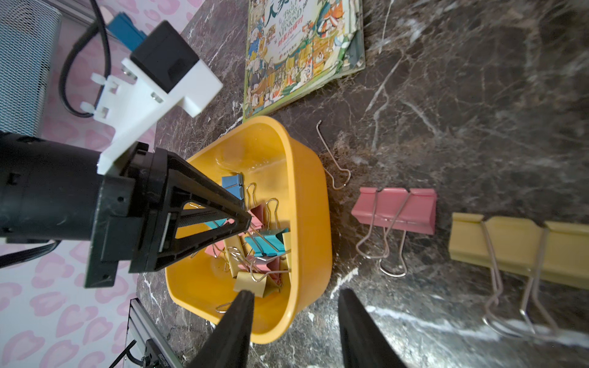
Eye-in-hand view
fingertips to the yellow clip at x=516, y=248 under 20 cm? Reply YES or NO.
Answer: YES
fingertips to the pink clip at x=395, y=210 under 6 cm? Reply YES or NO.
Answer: NO
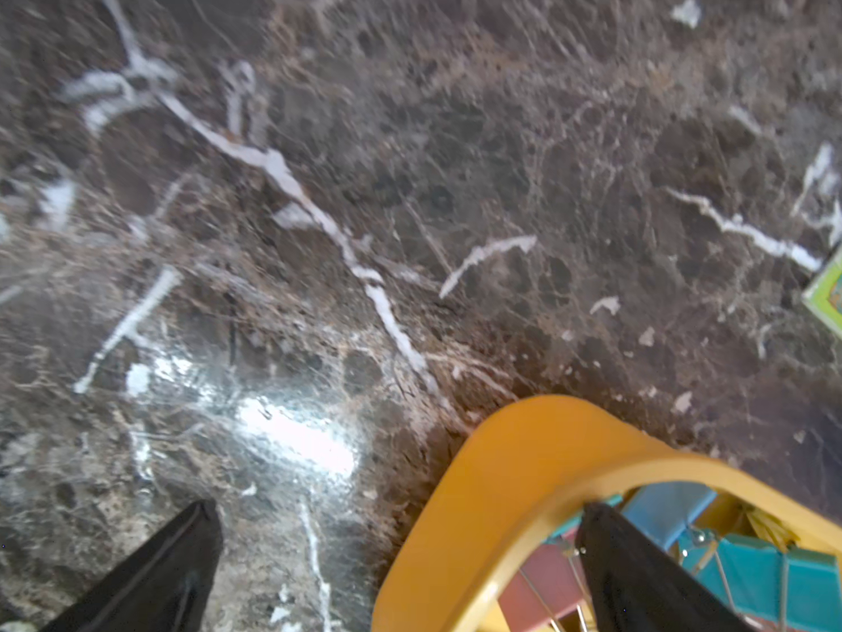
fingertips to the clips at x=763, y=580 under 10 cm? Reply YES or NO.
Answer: NO
